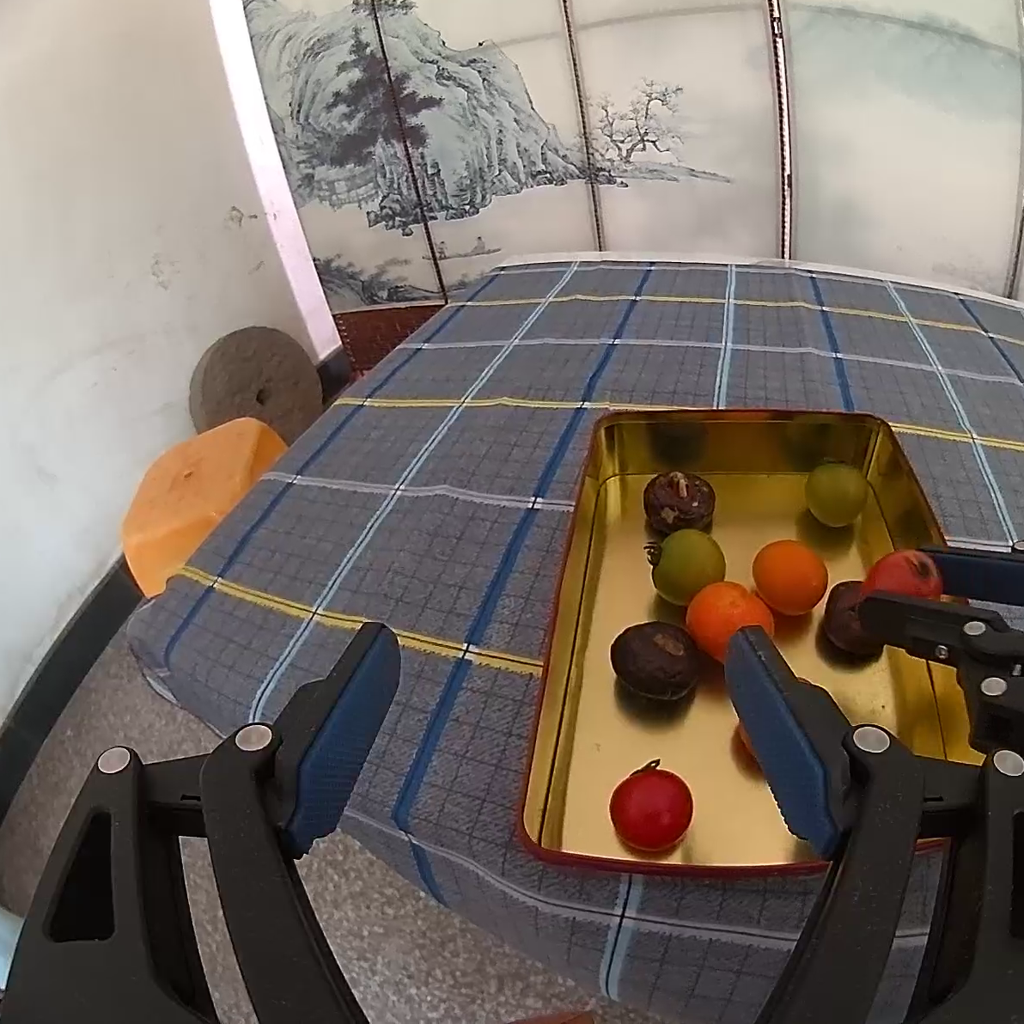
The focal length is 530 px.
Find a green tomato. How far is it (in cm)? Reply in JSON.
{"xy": [688, 560], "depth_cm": 23.8}
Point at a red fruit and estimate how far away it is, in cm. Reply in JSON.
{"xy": [650, 804], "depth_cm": 16.3}
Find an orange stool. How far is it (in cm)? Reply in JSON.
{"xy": [192, 486], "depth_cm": 70.8}
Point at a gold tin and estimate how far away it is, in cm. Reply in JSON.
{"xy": [593, 734], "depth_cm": 21.4}
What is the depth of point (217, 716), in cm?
25.1
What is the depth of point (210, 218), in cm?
119.5
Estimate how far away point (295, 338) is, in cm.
163.8
